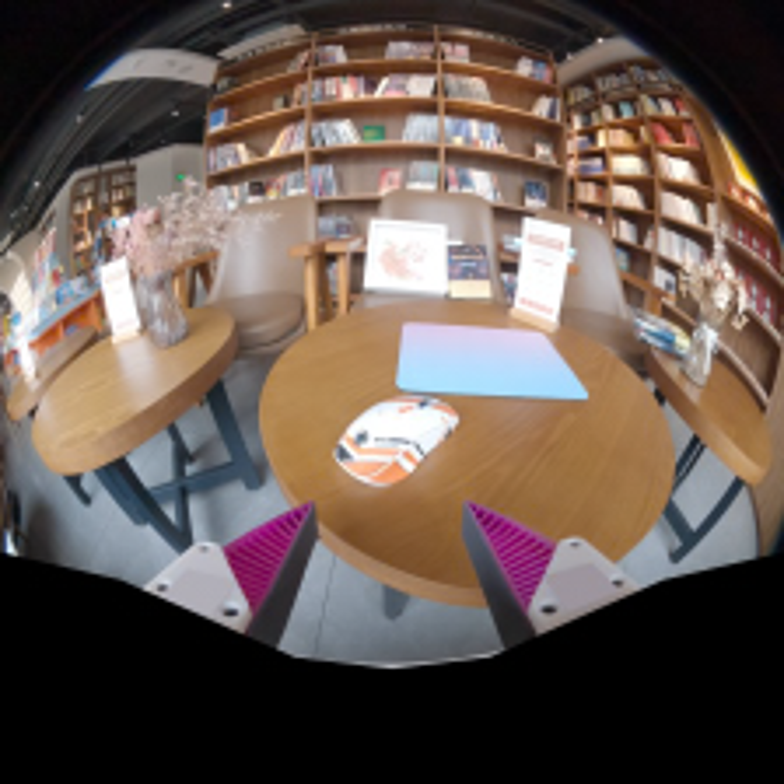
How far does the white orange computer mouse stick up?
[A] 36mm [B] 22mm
A
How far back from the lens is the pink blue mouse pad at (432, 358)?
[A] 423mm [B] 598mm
A
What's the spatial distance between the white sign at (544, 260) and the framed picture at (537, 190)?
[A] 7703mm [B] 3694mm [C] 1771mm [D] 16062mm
C
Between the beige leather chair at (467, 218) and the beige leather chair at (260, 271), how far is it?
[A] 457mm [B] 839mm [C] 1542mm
B
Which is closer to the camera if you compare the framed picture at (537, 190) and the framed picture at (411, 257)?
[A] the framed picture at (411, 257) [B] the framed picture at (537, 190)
A
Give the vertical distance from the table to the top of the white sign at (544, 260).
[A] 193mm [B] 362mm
A
